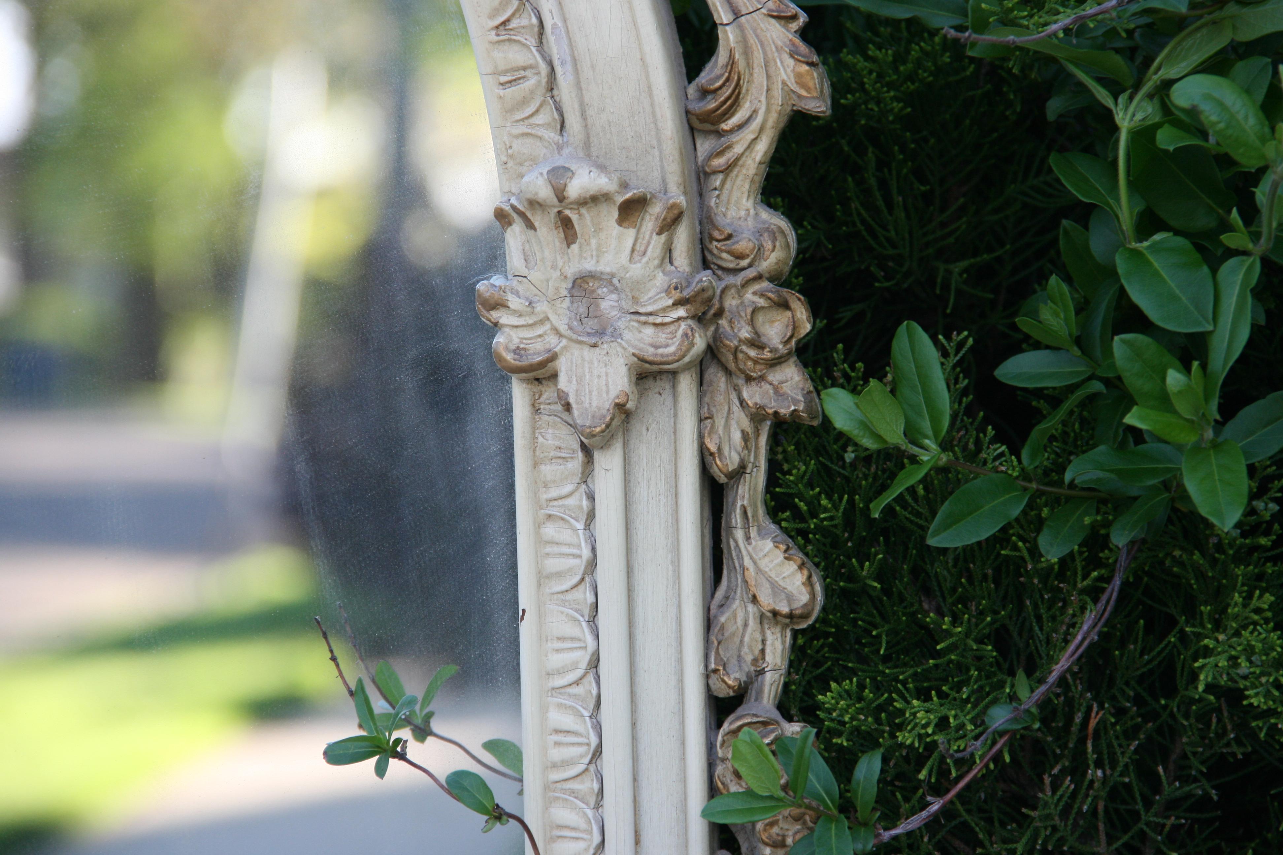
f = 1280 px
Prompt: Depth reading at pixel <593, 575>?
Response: ~49 centimeters.

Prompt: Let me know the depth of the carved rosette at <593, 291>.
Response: ~47 centimeters.

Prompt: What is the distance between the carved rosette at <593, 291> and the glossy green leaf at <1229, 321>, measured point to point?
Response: ~21 centimeters.

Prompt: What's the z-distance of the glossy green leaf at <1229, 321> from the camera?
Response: ~40 centimeters.

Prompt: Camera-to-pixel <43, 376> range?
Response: ~55 centimeters.

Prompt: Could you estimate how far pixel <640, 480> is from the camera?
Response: ~48 centimeters.

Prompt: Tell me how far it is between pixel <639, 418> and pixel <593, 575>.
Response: ~6 centimeters.

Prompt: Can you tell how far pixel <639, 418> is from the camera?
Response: ~48 centimeters.

